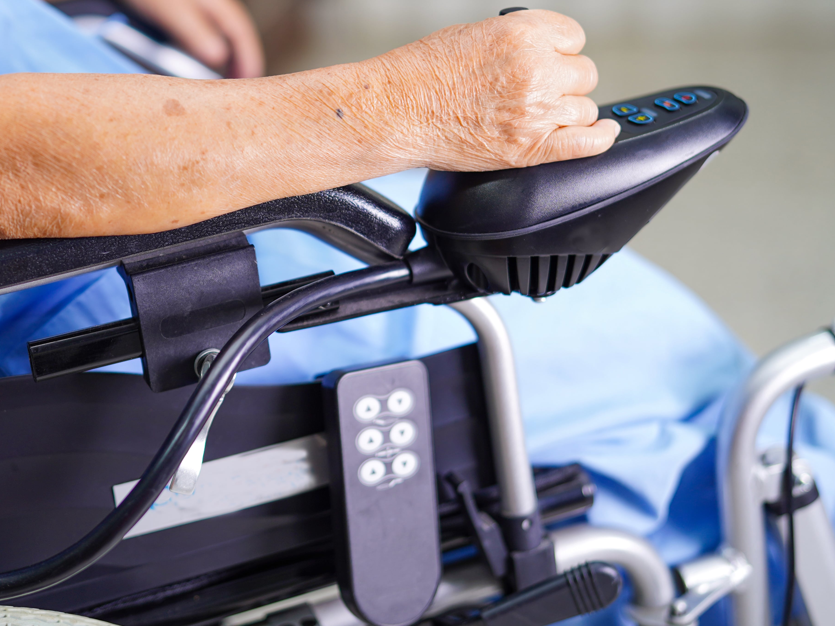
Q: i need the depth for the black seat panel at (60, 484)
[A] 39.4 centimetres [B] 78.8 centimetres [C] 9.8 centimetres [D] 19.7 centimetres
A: [B]
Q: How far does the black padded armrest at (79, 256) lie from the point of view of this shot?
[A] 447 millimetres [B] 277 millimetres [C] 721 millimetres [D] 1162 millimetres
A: [C]
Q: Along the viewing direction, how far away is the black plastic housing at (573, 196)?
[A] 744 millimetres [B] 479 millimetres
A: [A]
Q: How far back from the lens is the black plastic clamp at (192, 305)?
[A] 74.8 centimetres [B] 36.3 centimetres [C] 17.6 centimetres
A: [A]
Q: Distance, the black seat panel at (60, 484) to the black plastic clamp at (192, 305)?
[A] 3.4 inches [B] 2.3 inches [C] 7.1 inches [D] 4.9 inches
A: [D]
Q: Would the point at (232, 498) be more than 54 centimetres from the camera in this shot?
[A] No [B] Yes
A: [B]
